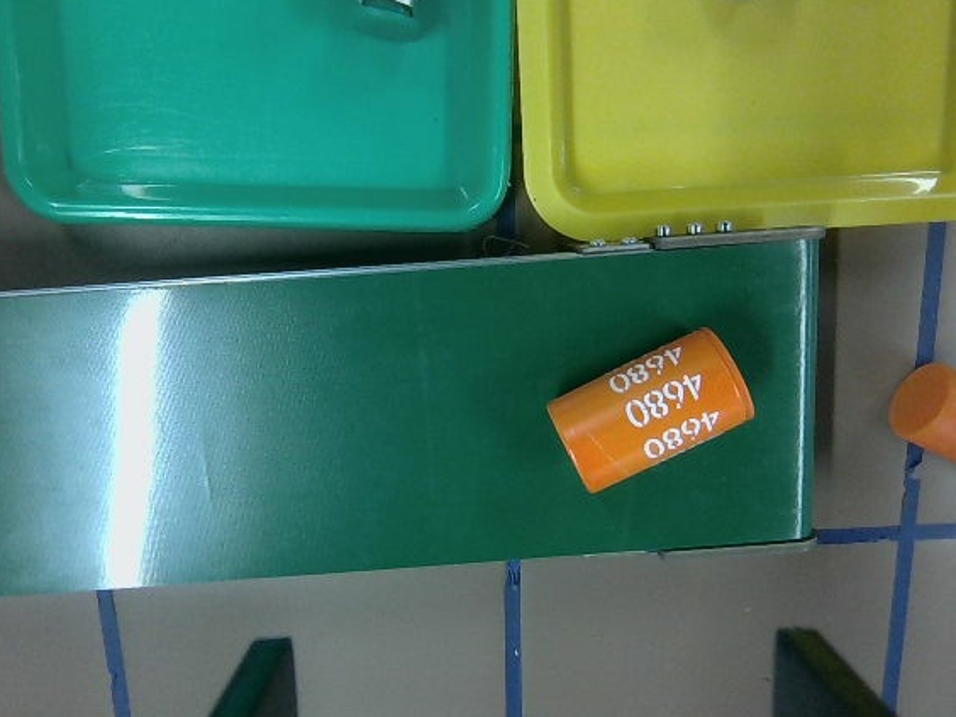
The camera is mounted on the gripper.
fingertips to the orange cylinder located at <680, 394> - 21.1 cm
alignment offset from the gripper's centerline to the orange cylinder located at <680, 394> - 8.0 cm right, 2.9 cm up
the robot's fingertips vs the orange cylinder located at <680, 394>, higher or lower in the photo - lower
